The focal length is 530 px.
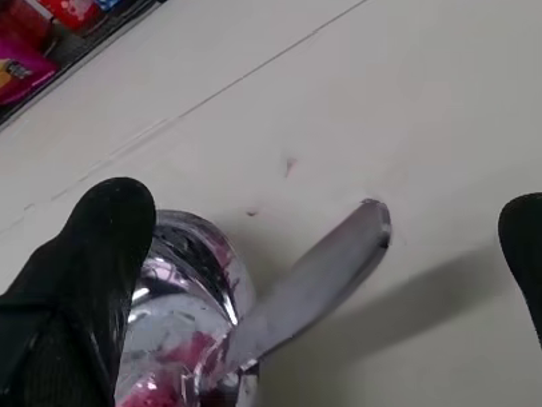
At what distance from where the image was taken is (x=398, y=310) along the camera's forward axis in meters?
0.131

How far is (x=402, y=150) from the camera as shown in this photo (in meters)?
0.162

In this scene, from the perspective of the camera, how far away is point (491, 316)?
0.117 m

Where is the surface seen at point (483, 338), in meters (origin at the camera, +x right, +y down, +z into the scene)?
(0.047, 0.029, 0.115)

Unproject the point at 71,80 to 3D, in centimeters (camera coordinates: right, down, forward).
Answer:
(-16.1, -10.0, 42.1)

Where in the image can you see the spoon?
(254, 344)

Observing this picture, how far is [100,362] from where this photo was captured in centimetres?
7.4

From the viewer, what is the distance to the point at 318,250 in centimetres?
10.2

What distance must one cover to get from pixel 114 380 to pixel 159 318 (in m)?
0.091

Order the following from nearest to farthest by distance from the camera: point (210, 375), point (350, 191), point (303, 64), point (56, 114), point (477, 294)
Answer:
point (477, 294)
point (210, 375)
point (350, 191)
point (303, 64)
point (56, 114)

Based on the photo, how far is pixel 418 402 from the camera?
11.6 cm

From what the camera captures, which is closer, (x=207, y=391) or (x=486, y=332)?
(x=486, y=332)

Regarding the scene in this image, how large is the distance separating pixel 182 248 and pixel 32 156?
259mm

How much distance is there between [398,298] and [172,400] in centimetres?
7.1

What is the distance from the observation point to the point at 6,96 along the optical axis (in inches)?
18.21

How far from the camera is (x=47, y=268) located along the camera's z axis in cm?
7.2

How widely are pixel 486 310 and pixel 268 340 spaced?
50 mm

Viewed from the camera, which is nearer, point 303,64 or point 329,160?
point 329,160
